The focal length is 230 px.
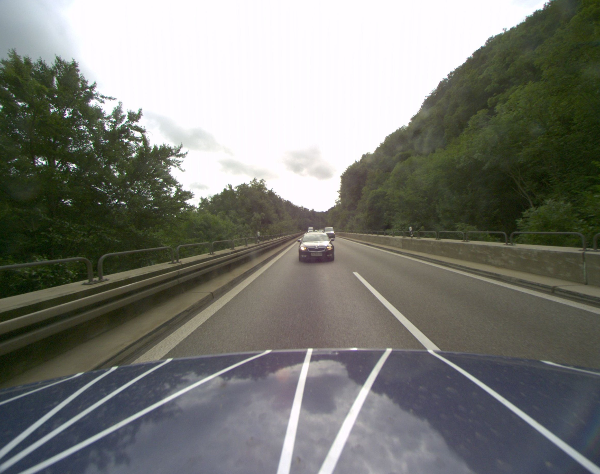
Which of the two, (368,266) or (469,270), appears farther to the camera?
(368,266)

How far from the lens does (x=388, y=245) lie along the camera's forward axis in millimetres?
17683

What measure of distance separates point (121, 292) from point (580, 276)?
8980mm

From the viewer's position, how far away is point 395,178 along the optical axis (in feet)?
149

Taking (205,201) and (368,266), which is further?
(205,201)

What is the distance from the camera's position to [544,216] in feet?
32.2

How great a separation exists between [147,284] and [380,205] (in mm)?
44787

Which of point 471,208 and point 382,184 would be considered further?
point 382,184

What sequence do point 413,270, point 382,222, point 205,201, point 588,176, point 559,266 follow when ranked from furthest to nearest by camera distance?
1. point 205,201
2. point 382,222
3. point 588,176
4. point 413,270
5. point 559,266

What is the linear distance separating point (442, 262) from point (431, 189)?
47.2 feet

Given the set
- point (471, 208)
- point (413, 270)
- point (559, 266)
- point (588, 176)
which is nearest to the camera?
point (559, 266)

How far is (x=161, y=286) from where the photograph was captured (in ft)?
15.3

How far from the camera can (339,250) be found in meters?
18.6

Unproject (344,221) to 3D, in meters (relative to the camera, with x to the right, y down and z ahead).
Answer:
(13.80, -4.94, 71.33)

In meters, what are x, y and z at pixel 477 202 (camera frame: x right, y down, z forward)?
(13.56, -2.60, 17.12)

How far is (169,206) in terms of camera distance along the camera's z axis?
13715mm

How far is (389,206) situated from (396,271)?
37832 millimetres

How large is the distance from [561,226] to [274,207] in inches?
2829

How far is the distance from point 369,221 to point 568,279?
1661 inches

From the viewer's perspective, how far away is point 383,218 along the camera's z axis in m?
45.7

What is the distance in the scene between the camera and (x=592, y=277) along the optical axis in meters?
4.57

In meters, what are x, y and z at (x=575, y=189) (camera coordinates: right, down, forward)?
(14.15, -2.43, 11.30)

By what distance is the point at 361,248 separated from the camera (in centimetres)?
1984
